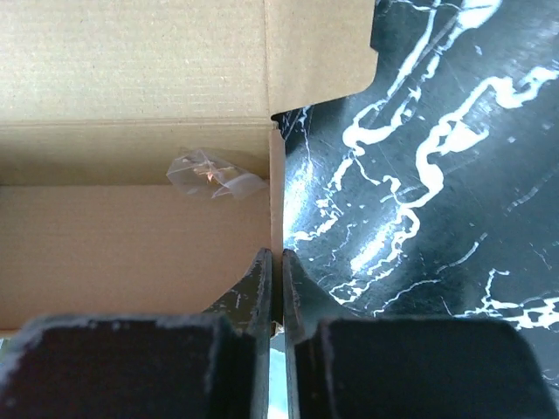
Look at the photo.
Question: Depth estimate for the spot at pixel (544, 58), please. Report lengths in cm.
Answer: The camera is 13.6 cm from the spot at pixel (544, 58).

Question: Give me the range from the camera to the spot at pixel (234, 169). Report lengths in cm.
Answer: Somewhere near 19.6 cm.

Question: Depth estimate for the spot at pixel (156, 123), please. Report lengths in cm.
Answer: It's roughly 17.1 cm from the lens.

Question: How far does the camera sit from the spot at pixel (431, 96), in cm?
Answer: I'd estimate 15.9 cm.

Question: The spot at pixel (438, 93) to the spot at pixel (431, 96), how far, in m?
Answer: Around 0.003 m, point to point.

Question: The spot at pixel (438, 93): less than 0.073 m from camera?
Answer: nope

